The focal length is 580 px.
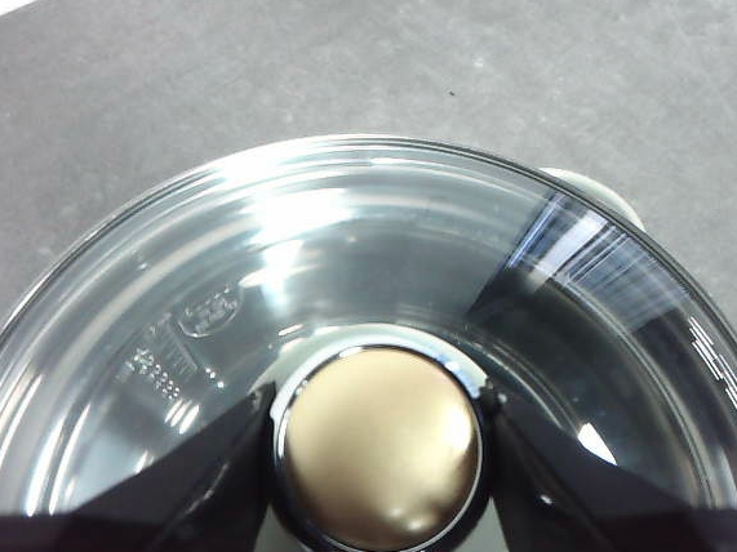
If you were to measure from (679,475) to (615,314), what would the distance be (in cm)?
4.7

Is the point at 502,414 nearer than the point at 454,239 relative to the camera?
Yes

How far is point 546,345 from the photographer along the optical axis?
18.2cm

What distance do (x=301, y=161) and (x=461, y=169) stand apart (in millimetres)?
50

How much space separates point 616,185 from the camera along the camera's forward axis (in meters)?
0.399

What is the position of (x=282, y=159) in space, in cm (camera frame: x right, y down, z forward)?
(-2.7, -3.6, 18.4)

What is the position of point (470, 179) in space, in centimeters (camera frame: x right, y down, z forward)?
(3.2, -3.0, 18.4)

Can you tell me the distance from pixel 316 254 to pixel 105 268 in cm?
6.2

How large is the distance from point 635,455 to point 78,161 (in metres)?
0.387

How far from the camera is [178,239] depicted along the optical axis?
0.179 meters

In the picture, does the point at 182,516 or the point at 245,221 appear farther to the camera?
the point at 245,221

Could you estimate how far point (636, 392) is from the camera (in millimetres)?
169

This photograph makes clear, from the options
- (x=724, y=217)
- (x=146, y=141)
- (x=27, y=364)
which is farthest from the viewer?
(x=146, y=141)

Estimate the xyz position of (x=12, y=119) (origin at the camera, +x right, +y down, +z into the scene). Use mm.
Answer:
(-255, -112, 427)

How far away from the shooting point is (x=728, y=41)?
0.469 meters

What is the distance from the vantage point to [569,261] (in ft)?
0.582

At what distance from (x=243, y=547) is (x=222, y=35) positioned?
44.9 cm

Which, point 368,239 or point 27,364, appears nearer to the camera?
point 27,364

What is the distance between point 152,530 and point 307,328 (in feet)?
0.406

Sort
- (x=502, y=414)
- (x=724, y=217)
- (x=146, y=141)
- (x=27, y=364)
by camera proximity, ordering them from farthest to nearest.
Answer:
(x=146, y=141), (x=724, y=217), (x=27, y=364), (x=502, y=414)

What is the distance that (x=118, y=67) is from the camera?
1.484 feet

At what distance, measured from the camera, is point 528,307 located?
183mm

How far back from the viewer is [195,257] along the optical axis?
0.181 metres
